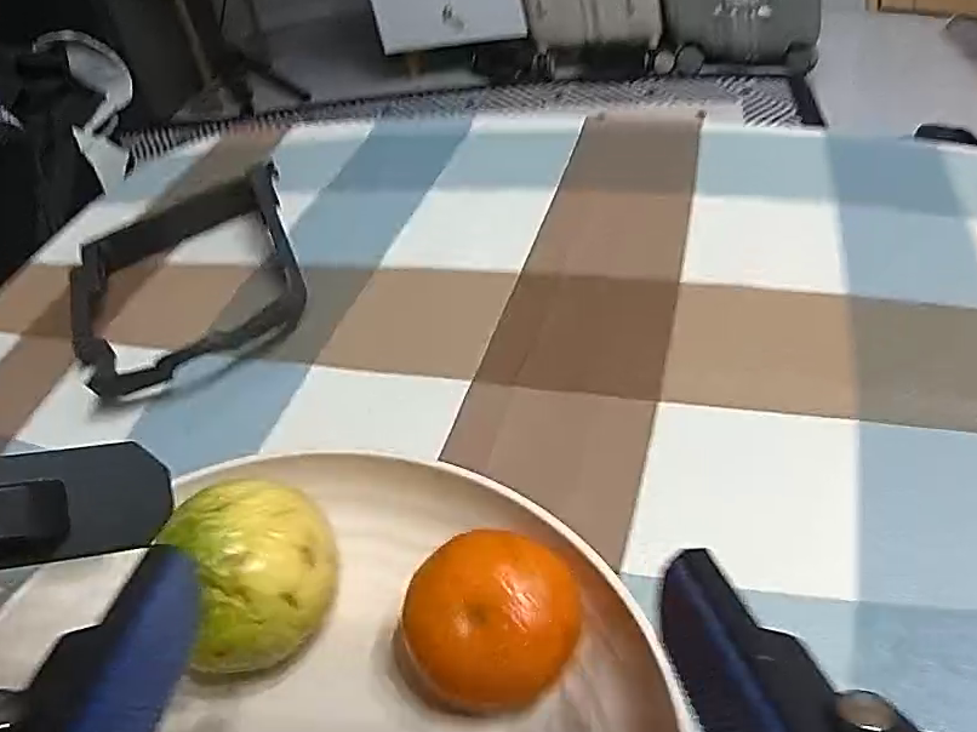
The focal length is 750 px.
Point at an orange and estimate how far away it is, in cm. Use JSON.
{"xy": [491, 616], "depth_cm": 16.7}
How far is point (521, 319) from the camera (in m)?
0.302
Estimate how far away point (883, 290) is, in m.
0.265
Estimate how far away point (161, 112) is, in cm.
221.0
